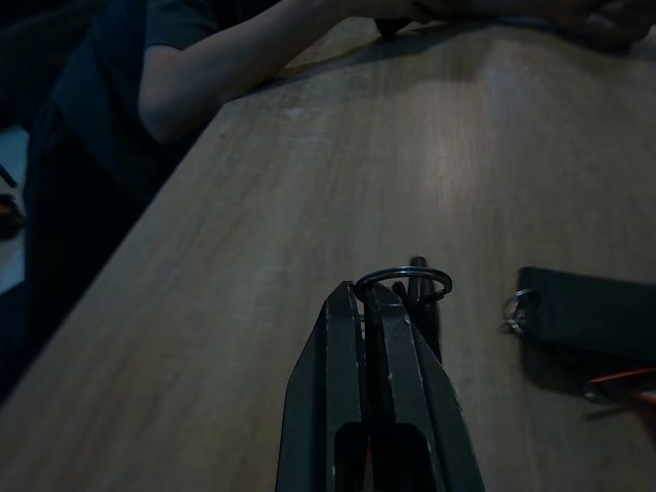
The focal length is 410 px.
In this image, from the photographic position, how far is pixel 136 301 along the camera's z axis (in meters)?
0.242

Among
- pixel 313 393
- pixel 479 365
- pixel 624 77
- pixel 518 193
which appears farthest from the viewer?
pixel 624 77

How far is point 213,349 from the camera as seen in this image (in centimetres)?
20.9

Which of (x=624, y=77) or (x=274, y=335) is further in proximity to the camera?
(x=624, y=77)

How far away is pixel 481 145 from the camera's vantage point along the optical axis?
0.313m

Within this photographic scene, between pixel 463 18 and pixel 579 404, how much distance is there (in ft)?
1.590

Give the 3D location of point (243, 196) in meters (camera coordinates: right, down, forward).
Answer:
(-0.063, -0.038, 0.305)

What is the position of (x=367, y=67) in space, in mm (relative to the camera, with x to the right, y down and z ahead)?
(42, -194, 440)

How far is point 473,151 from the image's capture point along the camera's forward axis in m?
0.308

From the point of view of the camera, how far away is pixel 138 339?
0.722 ft

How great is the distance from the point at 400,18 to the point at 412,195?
0.296m

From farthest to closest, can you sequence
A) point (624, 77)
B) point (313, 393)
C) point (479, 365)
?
point (624, 77) > point (479, 365) > point (313, 393)

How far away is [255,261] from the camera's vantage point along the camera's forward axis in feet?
0.829

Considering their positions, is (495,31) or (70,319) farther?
(495,31)

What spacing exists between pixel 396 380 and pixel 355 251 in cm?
17.9

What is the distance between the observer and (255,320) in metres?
0.220

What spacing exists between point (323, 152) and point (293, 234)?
0.323 feet

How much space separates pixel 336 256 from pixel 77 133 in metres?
0.626

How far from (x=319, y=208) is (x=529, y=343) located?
0.153 meters

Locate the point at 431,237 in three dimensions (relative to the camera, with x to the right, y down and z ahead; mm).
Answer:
(62, -6, 248)

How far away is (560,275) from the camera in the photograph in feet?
0.685

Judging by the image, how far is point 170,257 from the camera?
10.48 inches

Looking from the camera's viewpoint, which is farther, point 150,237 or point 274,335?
point 150,237
